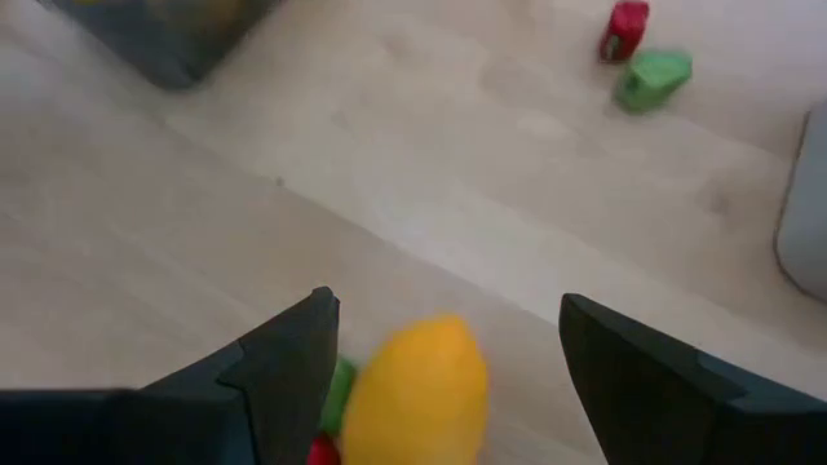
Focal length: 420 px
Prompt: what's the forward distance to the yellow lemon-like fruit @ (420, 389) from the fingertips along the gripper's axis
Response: 0.031 m

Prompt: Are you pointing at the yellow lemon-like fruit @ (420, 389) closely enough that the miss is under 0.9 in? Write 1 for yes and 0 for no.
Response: 0

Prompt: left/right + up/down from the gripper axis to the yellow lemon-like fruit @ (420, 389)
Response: left: 0.009 m, down: 0.054 m

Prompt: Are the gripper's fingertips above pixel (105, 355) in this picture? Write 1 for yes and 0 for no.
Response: 1

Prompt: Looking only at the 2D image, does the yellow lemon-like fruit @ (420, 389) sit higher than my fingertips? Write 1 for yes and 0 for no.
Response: 0

